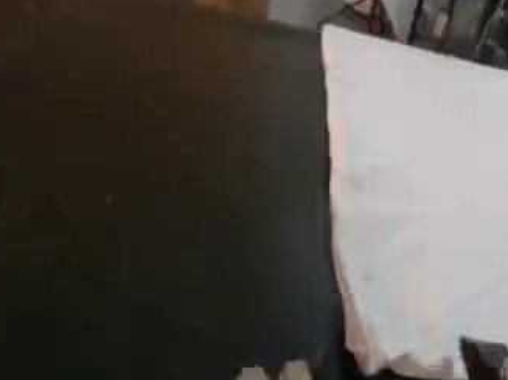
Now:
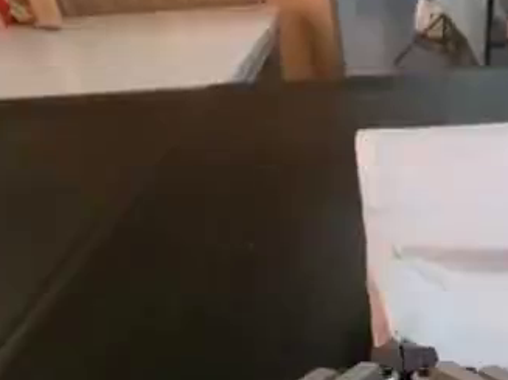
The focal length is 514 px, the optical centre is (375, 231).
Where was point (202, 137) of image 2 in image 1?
[74, 38]
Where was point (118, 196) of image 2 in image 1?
out of view
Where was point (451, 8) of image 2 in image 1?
out of view
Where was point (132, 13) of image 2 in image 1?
out of view
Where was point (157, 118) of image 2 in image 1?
out of view
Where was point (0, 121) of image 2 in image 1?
out of view
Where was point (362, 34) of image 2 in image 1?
out of view
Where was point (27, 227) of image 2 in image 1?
out of view
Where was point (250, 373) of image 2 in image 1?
out of view
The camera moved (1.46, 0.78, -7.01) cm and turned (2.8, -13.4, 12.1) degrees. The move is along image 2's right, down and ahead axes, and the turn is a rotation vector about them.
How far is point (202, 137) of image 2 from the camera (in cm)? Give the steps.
In image 1: (74, 38)
Lens distortion: small
Without the rotation = (74, 38) rotated by (-2.8, 13.4, -12.1) degrees = (194, 132)
Parallax in x = 194 - 202 = -8 px, too small to triangulate
Depth ≈ 55.2 cm
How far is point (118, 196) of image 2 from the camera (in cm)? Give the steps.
In image 1: out of view, so can't triangulate
Depth ≈ 45.6 cm
